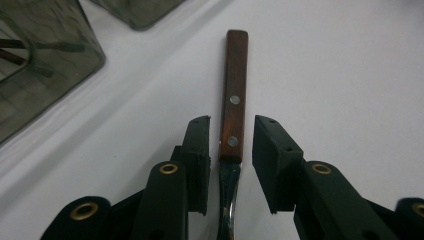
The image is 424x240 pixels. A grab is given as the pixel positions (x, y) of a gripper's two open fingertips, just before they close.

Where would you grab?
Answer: [[203, 104], [260, 110]]

